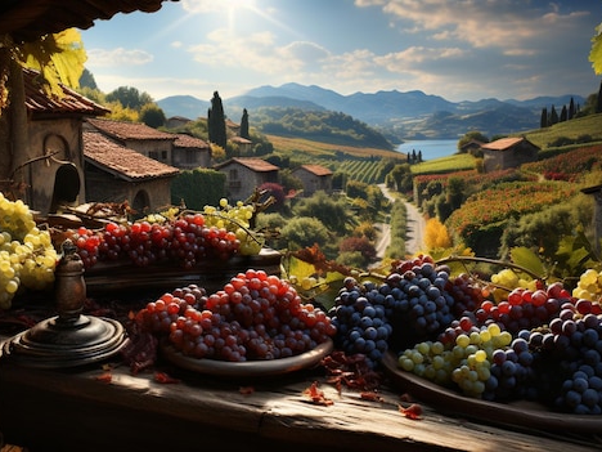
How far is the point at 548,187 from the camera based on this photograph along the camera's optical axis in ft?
107

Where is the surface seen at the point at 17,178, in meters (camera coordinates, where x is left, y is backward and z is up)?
(3.13, -6.69, 0.53)

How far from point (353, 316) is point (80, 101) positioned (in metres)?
11.1

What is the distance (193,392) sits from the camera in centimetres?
116

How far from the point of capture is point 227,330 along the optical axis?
125 cm

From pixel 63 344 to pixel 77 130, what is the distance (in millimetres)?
11231

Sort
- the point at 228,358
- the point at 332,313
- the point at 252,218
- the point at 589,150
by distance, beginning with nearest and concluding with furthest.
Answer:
the point at 228,358 < the point at 332,313 < the point at 252,218 < the point at 589,150

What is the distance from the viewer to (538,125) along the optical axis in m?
46.0

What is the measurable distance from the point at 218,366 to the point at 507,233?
28.6 m

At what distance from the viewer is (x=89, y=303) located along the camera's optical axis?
1721 millimetres

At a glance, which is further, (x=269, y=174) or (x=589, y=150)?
(x=269, y=174)

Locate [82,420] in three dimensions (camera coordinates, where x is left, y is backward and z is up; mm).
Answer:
(461, -1284, -411)

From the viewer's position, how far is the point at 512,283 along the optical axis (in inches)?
60.2

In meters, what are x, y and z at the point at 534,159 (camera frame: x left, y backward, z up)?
(-13.63, -35.80, 3.91)

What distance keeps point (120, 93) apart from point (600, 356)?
61529 millimetres

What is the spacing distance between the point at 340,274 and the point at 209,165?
33.0 metres

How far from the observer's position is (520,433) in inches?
39.7

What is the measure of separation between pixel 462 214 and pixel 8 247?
33.3m

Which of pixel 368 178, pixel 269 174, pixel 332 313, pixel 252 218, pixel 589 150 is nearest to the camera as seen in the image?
pixel 332 313

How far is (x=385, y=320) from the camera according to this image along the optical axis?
1373 millimetres

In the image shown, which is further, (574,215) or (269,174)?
(269,174)

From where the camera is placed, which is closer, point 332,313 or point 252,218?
point 332,313

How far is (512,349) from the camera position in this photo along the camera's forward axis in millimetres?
1148
